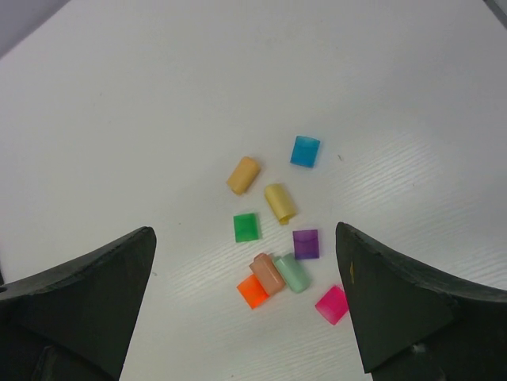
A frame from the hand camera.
How long is the yellow cap near 280,202 in actual size? No need to be exact. Write numbers in words. Four centimetres
Edge to edge, how wide is the orange cap near 250,289? No need to be exact. Write numbers in words. Three centimetres
Compute the norm of the vector from the orange cap near 250,289 to the yellow cap near 280,202. No need to be exact. Write numbers in words. Ten centimetres
Is the yellow cap near 280,202 small enough across to fit a 3.6 centimetres opening? Yes
